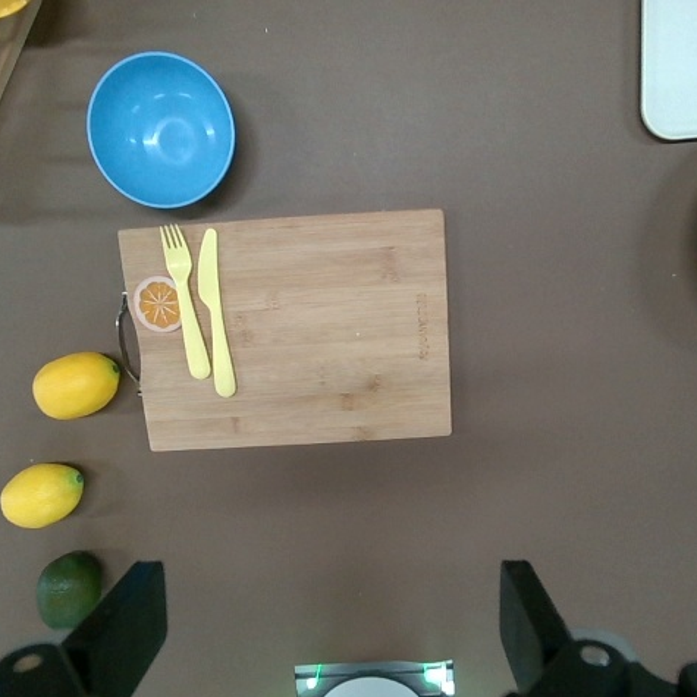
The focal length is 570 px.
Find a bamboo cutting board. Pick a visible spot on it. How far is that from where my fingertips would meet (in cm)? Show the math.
Where the fingertips would meet: pixel (334, 573), depth ≈ 16.4 cm
Bamboo cutting board: pixel (333, 300), depth ≈ 58.5 cm
Ahead = object depth - fingertip depth = 58.5 - 16.4 = 42.1 cm
Right of the fingertips ≈ -2.7 cm
Down from the fingertips ≈ -12.2 cm
Straight-line distance = √(ahead² + right² + down²) = √(42.1² + (-2.7)² + (-12.2)²) = 43.9 cm
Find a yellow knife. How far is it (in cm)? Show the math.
Position in the image: (210, 294)
Opposite edges: (204, 234), (224, 396)
Span in pixels = √((224 - 204)² + (396 - 234)²) = 163 px
Actual span ≈ 16.8 cm
Distance = focal length · actual span / span in pixels = 570 · 16.8 / 163 = 58.7 cm
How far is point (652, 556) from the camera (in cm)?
65.5
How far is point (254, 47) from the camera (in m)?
0.55
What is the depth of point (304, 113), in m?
0.56
